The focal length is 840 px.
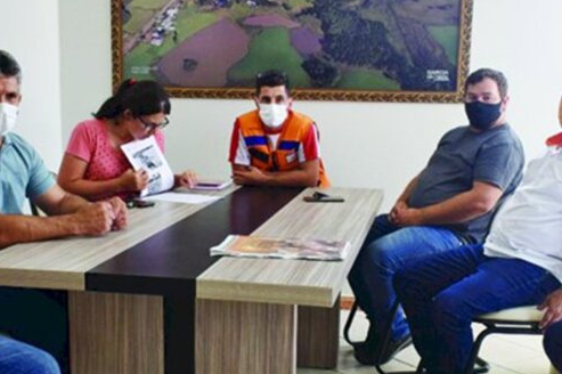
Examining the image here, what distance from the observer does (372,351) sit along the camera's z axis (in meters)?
3.54

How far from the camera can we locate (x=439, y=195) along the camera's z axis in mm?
3557

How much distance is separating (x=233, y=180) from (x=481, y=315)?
1.46m

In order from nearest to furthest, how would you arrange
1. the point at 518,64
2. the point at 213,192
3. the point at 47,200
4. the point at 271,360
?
the point at 271,360 → the point at 47,200 → the point at 213,192 → the point at 518,64

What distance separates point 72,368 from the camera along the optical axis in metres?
2.39

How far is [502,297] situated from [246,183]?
4.57 ft

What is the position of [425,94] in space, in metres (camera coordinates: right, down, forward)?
(0.73, -0.47, 4.31)

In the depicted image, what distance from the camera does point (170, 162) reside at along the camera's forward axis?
464 cm

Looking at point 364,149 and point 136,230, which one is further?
point 364,149

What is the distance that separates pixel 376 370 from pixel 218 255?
1435mm

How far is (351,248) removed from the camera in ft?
8.16

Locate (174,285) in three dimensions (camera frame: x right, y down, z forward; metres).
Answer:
(-0.26, 0.24, 2.06)

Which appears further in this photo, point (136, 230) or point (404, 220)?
point (404, 220)

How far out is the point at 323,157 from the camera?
4461 millimetres

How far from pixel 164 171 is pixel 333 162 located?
48.0 inches

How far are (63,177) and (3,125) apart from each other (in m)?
0.85

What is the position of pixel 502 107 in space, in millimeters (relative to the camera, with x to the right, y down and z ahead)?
(879, -313, 3409)

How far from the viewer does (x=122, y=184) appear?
11.0ft

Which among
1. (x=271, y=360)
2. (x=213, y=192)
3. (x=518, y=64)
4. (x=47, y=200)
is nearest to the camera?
(x=271, y=360)

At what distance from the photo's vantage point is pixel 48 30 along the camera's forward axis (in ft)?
14.8

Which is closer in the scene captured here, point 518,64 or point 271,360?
point 271,360

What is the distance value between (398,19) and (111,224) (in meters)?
2.23

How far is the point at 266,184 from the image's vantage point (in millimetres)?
3780
